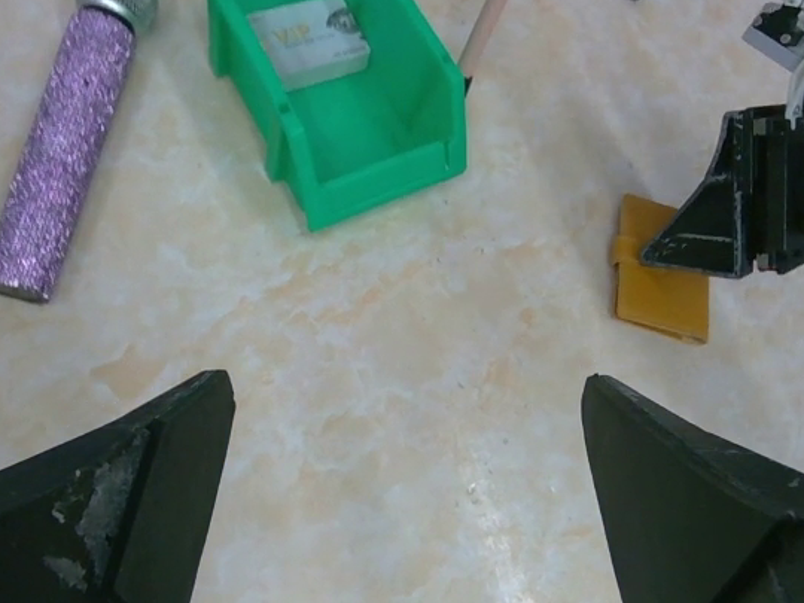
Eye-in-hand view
Query: Is the green plastic bin at pixel (362, 133) inside 16 centimeters of the manipulator's finger tips?
Result: no
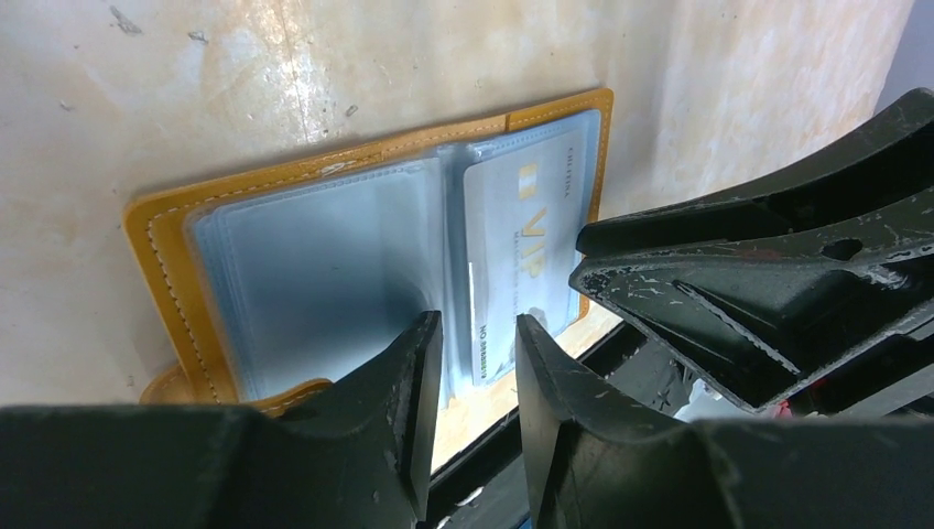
Query: Is the thin silvery credit card at pixel (523, 186) inside 7 centimeters of the manipulator's finger tips?
Result: yes
